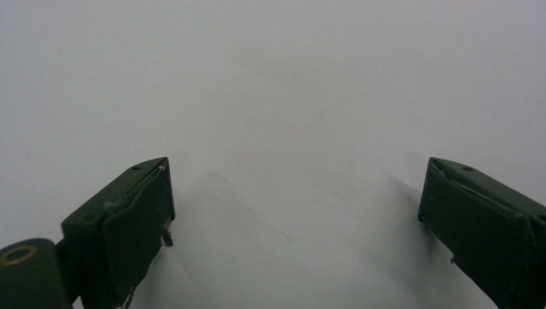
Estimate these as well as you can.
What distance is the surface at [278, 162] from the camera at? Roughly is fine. 11 cm.
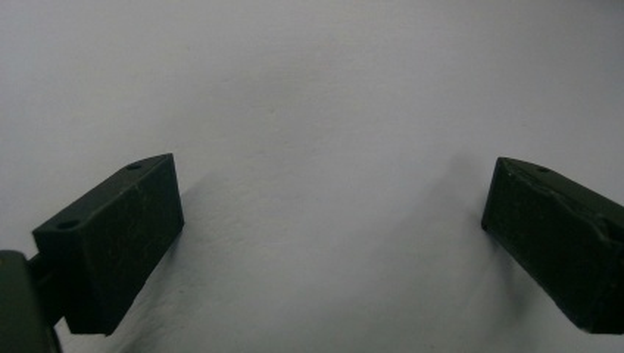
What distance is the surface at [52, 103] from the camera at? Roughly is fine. 11 cm.
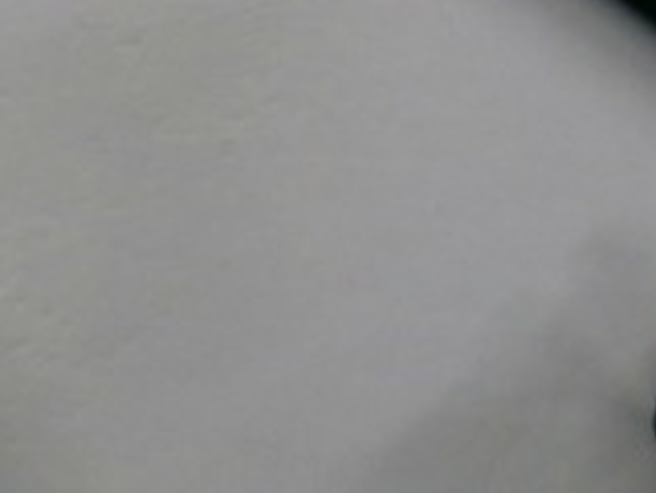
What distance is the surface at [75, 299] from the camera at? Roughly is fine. 10 cm.
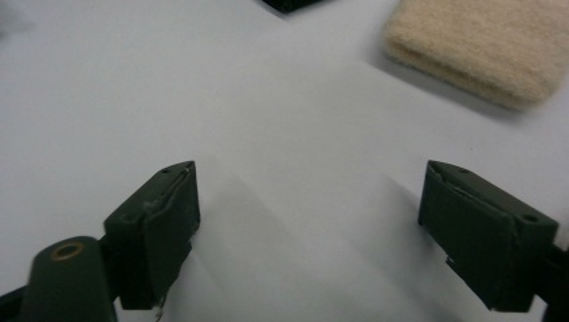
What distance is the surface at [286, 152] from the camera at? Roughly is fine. 12 cm.
